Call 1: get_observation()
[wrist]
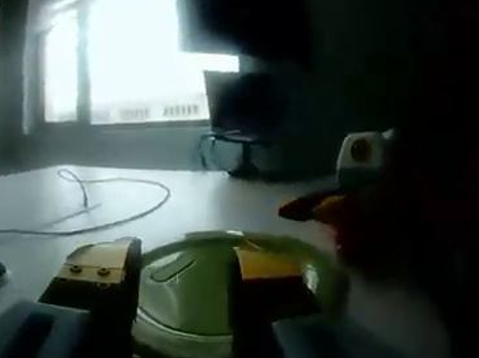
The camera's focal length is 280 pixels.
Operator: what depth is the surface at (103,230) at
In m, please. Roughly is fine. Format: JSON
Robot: {"result_m": 0.43}
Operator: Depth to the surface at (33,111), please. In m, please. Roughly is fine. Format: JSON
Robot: {"result_m": 1.76}
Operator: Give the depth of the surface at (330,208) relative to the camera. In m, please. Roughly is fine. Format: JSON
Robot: {"result_m": 0.23}
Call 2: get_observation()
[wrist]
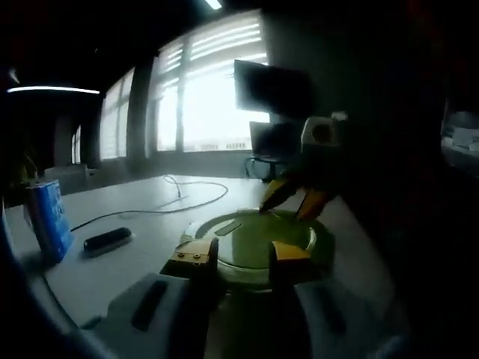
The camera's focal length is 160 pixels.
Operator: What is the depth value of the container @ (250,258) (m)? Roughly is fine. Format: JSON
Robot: {"result_m": 0.12}
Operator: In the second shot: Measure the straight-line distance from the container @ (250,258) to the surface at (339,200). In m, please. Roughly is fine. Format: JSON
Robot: {"result_m": 0.51}
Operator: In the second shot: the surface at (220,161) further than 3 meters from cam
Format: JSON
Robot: {"result": false}
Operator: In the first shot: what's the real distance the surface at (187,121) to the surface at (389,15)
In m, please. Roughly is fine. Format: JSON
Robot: {"result_m": 1.22}
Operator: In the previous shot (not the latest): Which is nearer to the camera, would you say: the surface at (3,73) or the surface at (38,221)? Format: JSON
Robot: {"result": "surface at (38,221)"}
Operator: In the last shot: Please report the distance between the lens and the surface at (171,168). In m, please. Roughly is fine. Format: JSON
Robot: {"result_m": 1.89}
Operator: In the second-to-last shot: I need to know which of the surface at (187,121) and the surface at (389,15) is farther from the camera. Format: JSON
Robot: {"result": "surface at (187,121)"}
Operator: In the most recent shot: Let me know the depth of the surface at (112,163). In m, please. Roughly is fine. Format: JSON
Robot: {"result_m": 2.47}
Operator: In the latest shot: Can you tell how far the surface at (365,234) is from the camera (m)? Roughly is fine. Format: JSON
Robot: {"result_m": 0.24}
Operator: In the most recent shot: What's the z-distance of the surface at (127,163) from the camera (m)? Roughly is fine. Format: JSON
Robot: {"result_m": 2.23}
